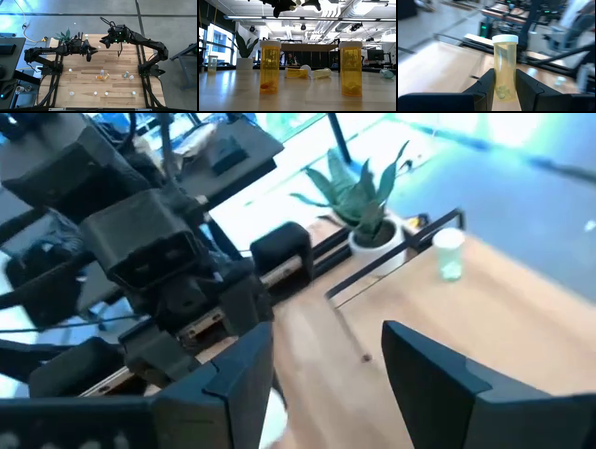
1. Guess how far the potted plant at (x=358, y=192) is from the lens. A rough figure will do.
about 516 mm
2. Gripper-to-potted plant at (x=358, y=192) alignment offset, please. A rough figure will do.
right 81 mm, up 16 mm
